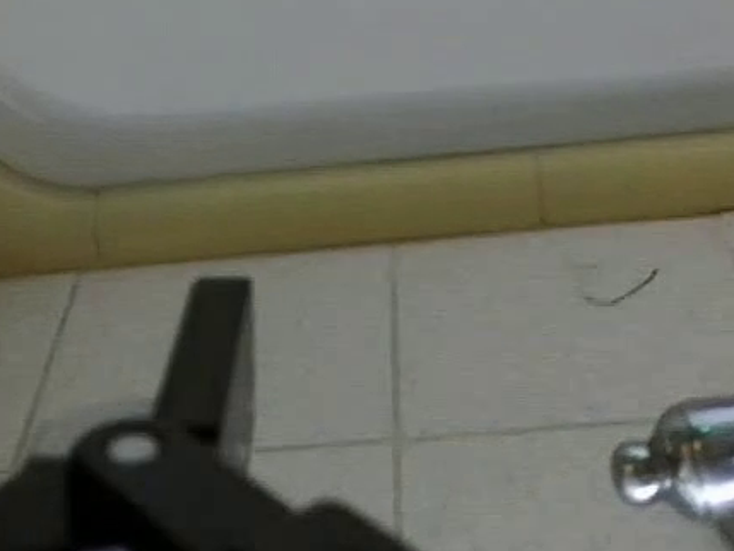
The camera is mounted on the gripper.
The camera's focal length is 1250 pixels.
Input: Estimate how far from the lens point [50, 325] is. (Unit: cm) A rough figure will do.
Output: About 41 cm
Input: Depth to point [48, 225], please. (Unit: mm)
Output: About 427 mm
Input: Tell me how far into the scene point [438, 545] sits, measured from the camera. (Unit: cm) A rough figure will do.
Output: About 32 cm
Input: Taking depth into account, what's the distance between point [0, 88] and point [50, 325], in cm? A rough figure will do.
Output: About 8 cm
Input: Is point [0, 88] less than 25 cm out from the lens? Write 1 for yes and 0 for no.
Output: 0
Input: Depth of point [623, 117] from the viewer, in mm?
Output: About 423 mm
